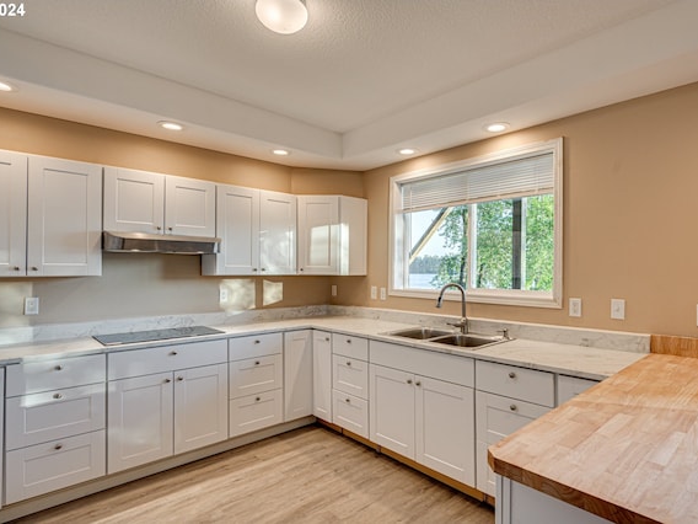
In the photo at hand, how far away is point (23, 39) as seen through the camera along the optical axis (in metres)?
2.22

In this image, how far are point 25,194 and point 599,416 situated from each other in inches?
123

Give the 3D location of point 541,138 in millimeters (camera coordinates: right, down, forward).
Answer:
(1315, -842, 2697)

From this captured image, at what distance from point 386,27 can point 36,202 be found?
2.30 meters

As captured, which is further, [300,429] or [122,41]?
[300,429]

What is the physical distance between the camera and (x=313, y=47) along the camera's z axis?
2262 millimetres

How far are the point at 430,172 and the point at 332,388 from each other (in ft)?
6.53

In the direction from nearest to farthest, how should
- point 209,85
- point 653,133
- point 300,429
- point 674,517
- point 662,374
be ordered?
1. point 674,517
2. point 662,374
3. point 653,133
4. point 209,85
5. point 300,429

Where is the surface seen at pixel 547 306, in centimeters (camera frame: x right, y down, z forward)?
(133, 30, 264)

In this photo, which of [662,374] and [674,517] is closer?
[674,517]

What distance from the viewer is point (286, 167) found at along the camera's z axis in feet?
13.1

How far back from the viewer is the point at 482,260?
124 inches

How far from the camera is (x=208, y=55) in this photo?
2.38 metres

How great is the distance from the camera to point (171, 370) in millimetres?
2750

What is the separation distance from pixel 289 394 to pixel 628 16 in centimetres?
328

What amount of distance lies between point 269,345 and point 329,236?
3.85 ft

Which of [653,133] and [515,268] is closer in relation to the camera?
[653,133]

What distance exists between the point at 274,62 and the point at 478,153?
1.63 meters

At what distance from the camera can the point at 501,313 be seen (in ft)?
9.50

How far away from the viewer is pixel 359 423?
120 inches

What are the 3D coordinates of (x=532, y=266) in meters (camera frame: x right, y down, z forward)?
(1.31, 0.03, 2.82)

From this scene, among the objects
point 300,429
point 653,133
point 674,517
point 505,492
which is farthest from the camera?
point 300,429

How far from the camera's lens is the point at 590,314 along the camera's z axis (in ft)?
8.02
